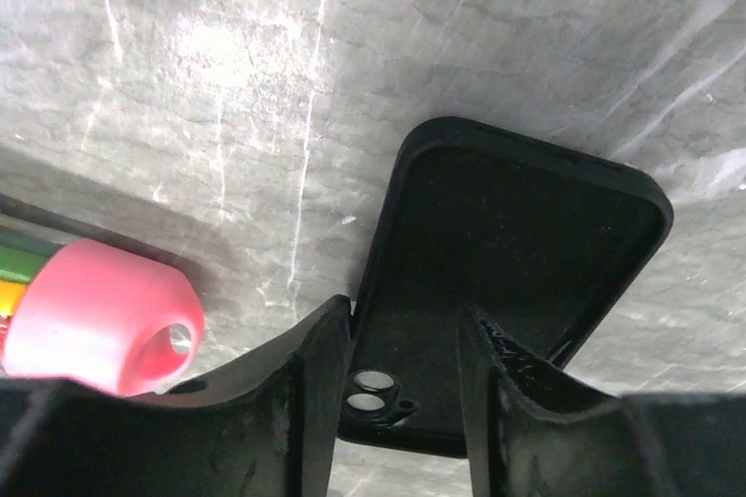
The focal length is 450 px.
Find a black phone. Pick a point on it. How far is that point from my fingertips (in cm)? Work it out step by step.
Where the fingertips would meet: pixel (403, 303), depth ≈ 14.9 cm
Black phone: pixel (524, 225), depth ≈ 12.6 cm
Forward = object depth − fingertip depth = 12.6 − 14.9 = -2.3 cm
Right of the fingertips ≈ 3.5 cm
Down from the fingertips ≈ -2.5 cm
Total distance = √(forward² + right² + down²) = √((-2.3)² + 3.5² + (-2.5)²) = 4.9 cm
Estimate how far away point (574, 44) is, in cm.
10.1
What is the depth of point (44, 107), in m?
0.12
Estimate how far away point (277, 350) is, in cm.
9.5
